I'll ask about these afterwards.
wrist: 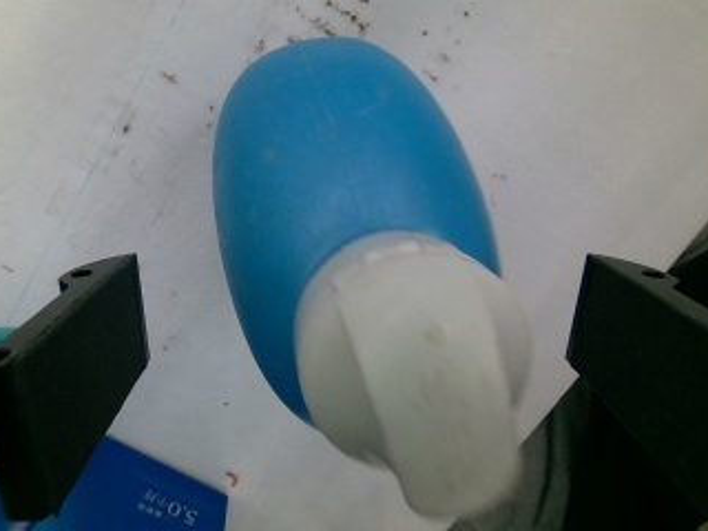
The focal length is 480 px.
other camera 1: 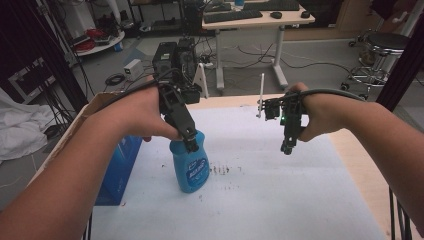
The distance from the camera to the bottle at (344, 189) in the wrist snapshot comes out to 3 in.
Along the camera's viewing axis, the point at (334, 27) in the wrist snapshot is 9 in out.
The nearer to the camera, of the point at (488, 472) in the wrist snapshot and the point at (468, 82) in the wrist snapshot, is the point at (488, 472) in the wrist snapshot.
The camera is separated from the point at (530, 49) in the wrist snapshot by 10 in.
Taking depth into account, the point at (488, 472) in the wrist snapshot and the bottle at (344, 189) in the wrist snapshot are 2 in apart.
